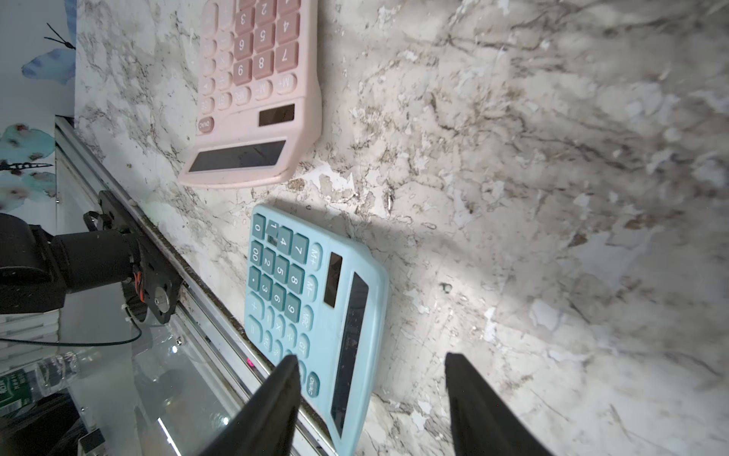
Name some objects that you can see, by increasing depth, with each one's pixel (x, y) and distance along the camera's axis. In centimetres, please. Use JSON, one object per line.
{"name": "light blue calculator", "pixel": [318, 295], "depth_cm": 15.8}
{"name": "pink calculator", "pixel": [259, 108], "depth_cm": 17.2}

